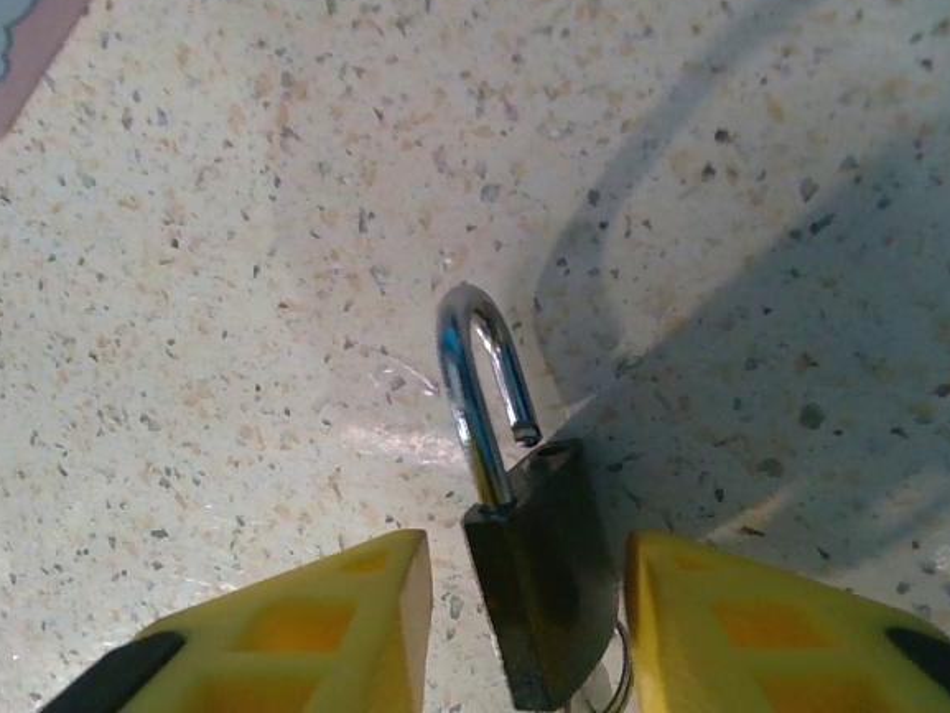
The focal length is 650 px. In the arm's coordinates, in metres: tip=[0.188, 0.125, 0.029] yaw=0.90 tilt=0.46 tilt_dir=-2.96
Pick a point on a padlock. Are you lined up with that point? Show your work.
Padlock: pixel (542, 580)
Where the gripper would land: (528, 563)
Offset right in the picture ≈ 0.003 m
Offset up in the picture ≈ 0.000 m
Picture right, in the arm's axes = (cos(yaw), sin(yaw)) = (cos(0.90), sin(0.90)) = (0.622, 0.783)
Picture up, in the arm's axes = (-sin(yaw), cos(yaw)) = (-0.783, 0.622)
Move = offset right × picture right + offset up × picture up = 0.003 × (0.622, 0.783) + 0.000 × (-0.783, 0.622) = (0.002, 0.002) m
Target = tip + move = (0.188, 0.125) + (0.002, 0.002) = (0.190, 0.127) m
Distance to move = √(0.002² + 0.002²) = 0.003 m
Lined up (within 0.02 m)? 0.003 < 0.02, so yes
